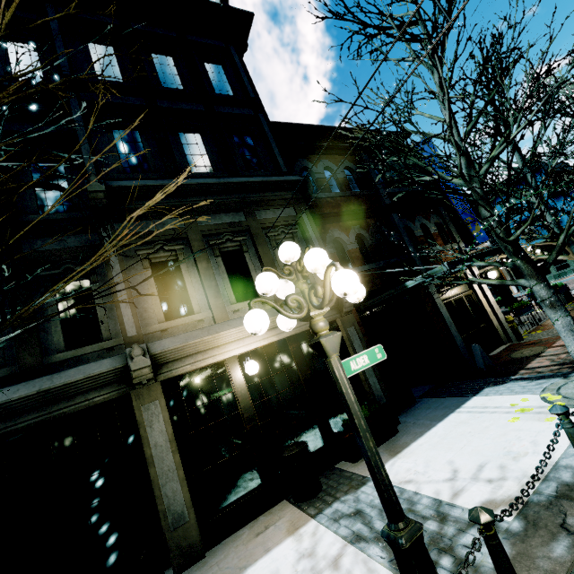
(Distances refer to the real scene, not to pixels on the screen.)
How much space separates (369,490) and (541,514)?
2.41m

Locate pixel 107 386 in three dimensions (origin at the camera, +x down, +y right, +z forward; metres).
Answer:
(1.83, -3.32, 5.29)

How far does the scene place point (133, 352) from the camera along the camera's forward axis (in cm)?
511

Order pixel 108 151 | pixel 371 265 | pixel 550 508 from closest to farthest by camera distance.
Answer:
pixel 550 508, pixel 108 151, pixel 371 265

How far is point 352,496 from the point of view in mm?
4891

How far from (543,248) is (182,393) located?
117ft

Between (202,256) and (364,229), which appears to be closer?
(202,256)

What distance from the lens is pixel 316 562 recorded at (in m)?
3.72

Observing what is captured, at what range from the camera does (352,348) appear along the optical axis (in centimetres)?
747

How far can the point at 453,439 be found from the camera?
546 centimetres

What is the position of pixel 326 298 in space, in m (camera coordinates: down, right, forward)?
(0.11, 0.37, 2.71)

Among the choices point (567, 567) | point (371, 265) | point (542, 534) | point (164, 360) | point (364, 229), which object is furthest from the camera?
point (364, 229)

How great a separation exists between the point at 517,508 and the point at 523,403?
4.28m

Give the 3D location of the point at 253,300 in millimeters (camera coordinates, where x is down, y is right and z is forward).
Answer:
(124, -320, 2732)

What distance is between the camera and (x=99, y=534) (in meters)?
4.74

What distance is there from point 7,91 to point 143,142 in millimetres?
6556

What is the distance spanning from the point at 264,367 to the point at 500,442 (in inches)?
177

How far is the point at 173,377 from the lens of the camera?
5699mm

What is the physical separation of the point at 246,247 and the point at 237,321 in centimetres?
209

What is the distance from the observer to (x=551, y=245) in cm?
2755

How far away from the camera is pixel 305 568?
3705mm

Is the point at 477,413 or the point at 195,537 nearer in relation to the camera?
the point at 195,537
